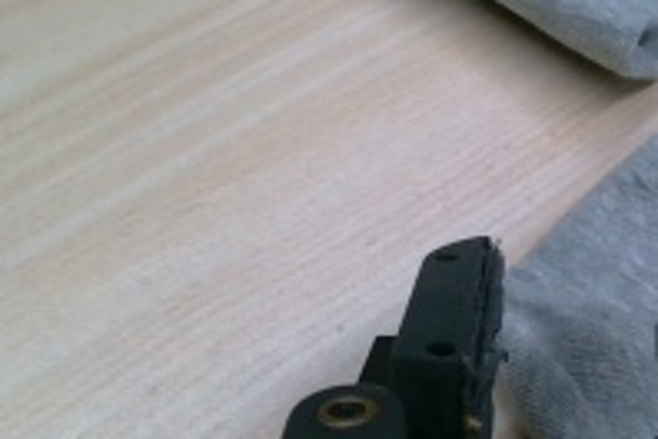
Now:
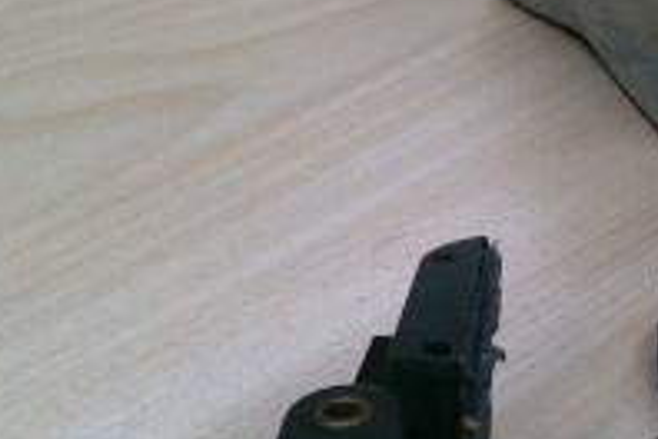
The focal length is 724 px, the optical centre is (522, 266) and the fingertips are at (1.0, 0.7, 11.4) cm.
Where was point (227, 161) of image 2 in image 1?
out of view
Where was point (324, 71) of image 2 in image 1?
[120, 28]
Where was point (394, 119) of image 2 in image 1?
[200, 77]
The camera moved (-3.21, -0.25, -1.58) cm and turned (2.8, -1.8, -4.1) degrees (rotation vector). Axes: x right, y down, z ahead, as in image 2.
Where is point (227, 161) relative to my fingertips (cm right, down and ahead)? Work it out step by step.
Same point in image 1: out of view, so can't triangulate
Depth ~ 16.4 cm
Right of the camera = (x - centre x) * depth / focal length = (227 - 522) * 16.4 / 724 = -6.7 cm
Down from the camera = (y - centre y) * depth / focal length = (161 - 266) * 16.4 / 724 = -2.4 cm
Offset = (right, down, depth) - fingertips = (-6.7, -2.4, 16.4) - (1.0, 0.7, 11.4) = (-7.7, -3.1, 5.0) cm
Is that point where the fingertips would close? no
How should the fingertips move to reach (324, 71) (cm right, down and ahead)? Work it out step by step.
Same point in image 1: (120, 28)
Lens distortion: small
Corrected for the turn = (120, 28) rotated by (-2.8, 1.8, 4.1) degrees = (171, 44)
Parallax in x = 171 - 324 = -153 px
Pixels from centre = 171 - 522 = -351 px
Depth = (focal length * move right - pixels from centre * move ahead) / parallax = (724 * (-3.21) - (-351) * (-1.58)) / (-153) = (-2324.04 - 554.58) / (-153) = -2878.62 / (-153) = 18.8 cm
Right of the camera = (x - centre x) * depth / focal length = (324 - 522) * 18.8 / 724 = -5.1 cm
Down from the camera = (y - centre y) * depth / focal length = (71 - 266) * 18.8 / 724 = -5.1 cm
Offset = (right, down, depth) - fingertips = (-5.1, -5.1, 18.8) - (1.0, 0.7, 11.4) = (-6.1, -5.8, 7.4) cm
Is that point where the fingertips would close? no
